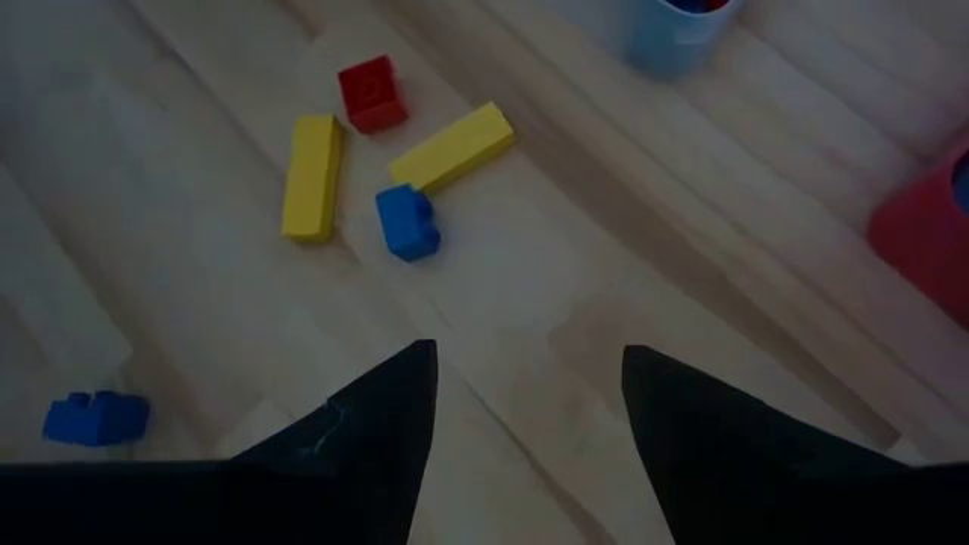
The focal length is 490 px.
Seen from the wrist camera, the red block near (371,93) sits off the gripper axis vertically, at 2.1 inches up.
Measured from the camera, the blue block near (405,223) is 9.9 inches away.
In the gripper's forward direction, the gap from the tips to the red block near (371,93) measures 8.0 inches.
